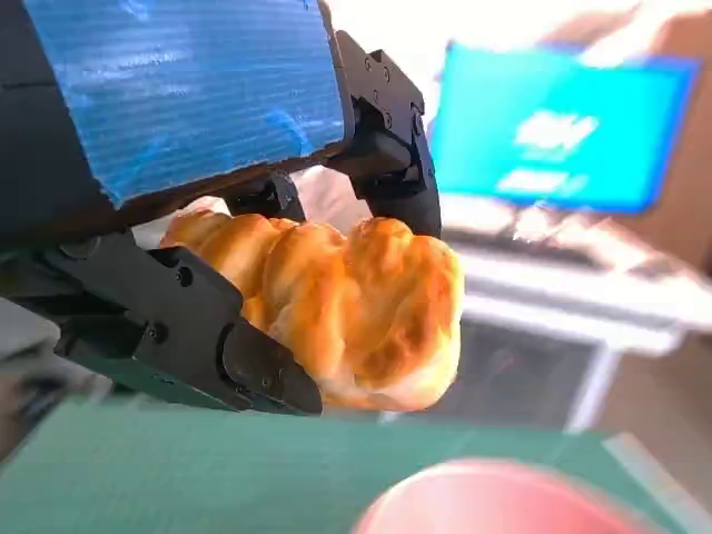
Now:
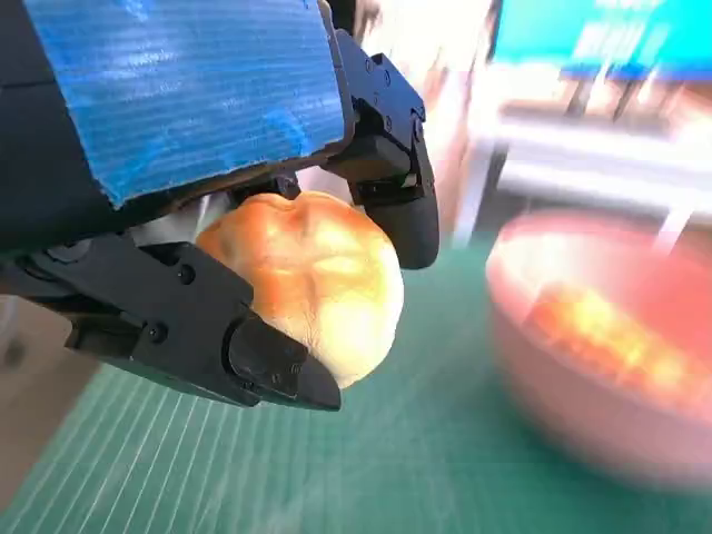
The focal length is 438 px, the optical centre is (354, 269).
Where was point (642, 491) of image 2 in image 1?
out of view
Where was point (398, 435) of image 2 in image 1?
out of view
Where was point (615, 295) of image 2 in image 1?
out of view
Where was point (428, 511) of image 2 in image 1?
out of view
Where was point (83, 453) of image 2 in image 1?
out of view
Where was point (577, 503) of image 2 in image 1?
out of view
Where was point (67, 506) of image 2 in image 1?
out of view
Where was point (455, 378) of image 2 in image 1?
out of view
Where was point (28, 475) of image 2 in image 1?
out of view
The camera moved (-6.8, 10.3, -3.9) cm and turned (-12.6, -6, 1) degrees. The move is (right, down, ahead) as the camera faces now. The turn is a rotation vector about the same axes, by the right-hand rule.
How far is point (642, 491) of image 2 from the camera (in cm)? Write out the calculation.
Match in image 1: out of view, so can't triangulate
Depth by eye ≈ 24.0 cm
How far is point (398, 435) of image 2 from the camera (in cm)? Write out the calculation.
Match in image 1: out of view, so can't triangulate
Depth by eye ≈ 25.6 cm
